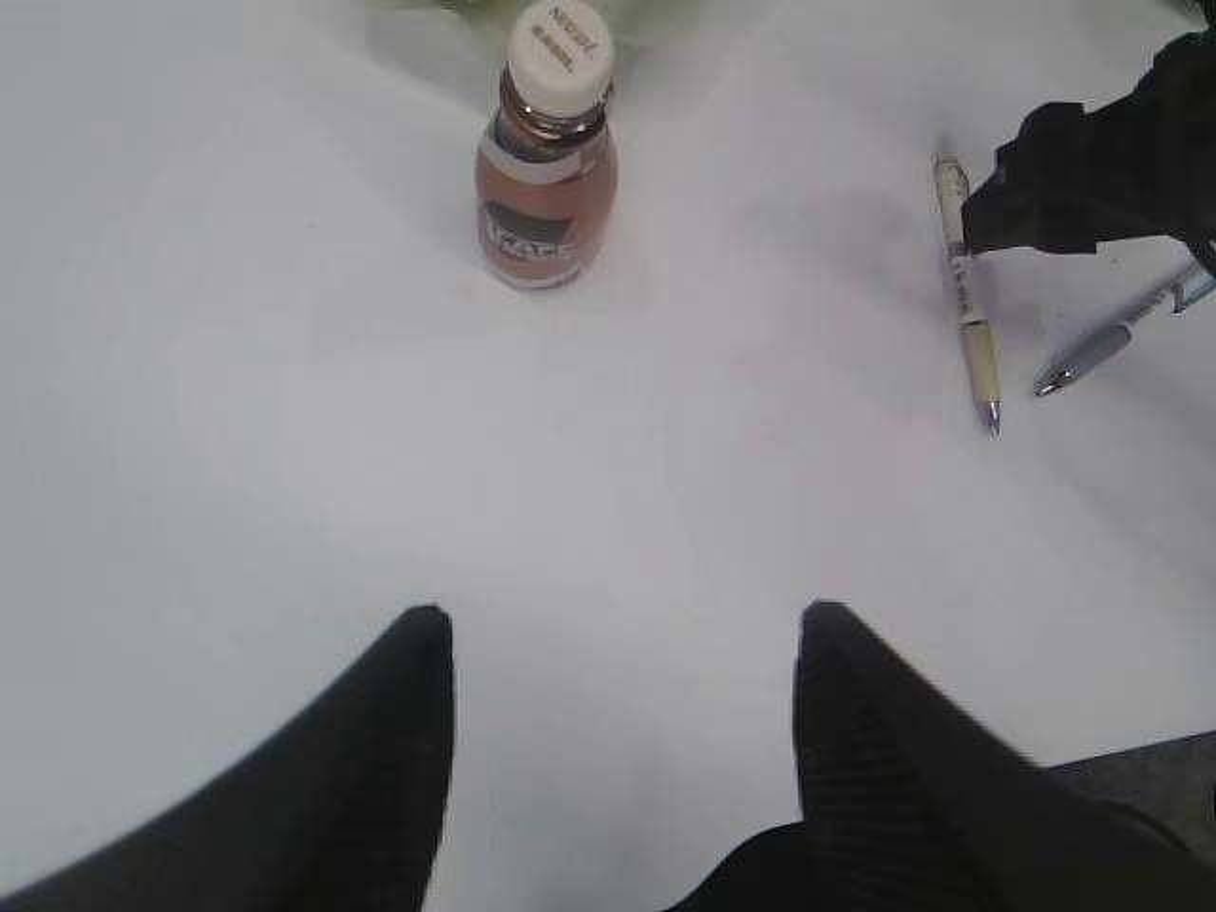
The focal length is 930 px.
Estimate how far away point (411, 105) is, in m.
0.45
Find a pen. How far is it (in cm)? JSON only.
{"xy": [952, 179], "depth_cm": 47.1}
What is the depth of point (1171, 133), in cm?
29.8
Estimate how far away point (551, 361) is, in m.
0.44
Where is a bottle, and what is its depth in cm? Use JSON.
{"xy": [546, 160], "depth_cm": 32.4}
